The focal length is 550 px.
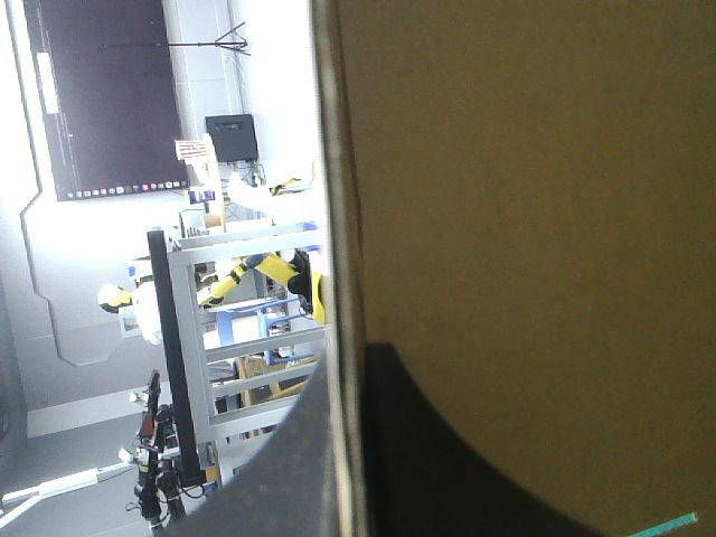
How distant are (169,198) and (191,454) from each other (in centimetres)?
374.4

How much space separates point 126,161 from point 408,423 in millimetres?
5284

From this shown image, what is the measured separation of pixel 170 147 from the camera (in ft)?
16.399

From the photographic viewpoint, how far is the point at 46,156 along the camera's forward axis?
15.617 ft

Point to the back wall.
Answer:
(526,201)

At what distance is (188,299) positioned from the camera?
1659 millimetres

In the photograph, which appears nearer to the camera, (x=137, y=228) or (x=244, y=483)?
(x=244, y=483)

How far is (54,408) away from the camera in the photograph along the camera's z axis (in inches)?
198.69

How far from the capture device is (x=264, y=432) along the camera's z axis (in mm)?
1886

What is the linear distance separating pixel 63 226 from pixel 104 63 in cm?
145.6

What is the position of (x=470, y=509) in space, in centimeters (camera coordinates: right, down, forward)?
(1.3, 3.0, 6.2)

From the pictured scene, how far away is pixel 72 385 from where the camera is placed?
5.081 m

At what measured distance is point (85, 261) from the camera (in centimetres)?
494.9

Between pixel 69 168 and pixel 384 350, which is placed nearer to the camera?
pixel 384 350

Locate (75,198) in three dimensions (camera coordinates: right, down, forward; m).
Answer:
(-2.422, -0.369, 4.860)

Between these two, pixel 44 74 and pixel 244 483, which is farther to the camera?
pixel 44 74

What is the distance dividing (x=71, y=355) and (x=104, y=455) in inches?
38.41

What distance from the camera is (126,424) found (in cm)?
507.9
